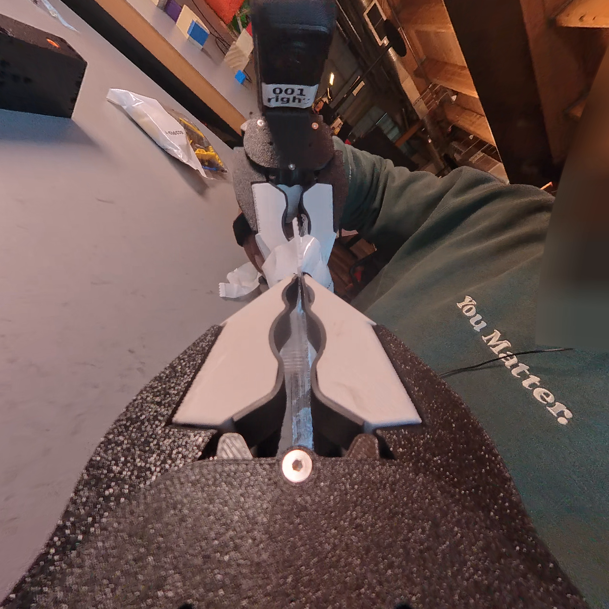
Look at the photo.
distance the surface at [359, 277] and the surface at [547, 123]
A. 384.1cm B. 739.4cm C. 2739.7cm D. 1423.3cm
A
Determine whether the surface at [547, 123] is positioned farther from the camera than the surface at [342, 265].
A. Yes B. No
A
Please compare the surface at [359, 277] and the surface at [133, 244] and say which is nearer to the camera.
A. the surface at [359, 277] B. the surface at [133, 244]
B
